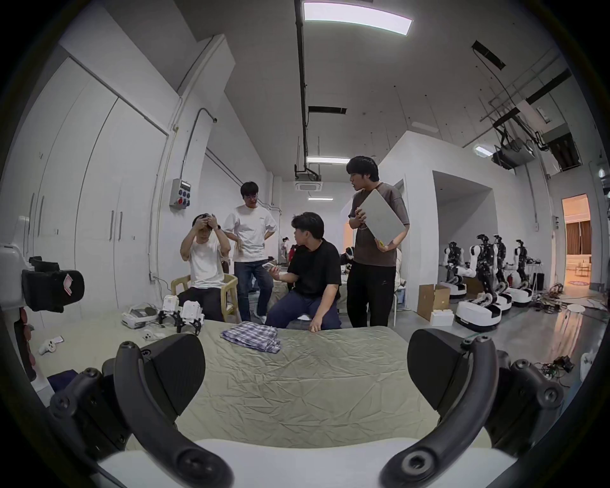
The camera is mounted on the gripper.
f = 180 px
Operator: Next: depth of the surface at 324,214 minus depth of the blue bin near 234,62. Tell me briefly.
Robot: I can't spot any blue bin.
